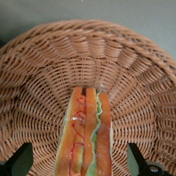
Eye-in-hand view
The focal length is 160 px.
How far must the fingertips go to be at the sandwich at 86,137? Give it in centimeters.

~1.9 centimeters

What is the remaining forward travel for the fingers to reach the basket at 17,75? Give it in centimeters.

~5.9 centimeters

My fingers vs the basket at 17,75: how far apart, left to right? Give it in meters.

left by 0.086 meters

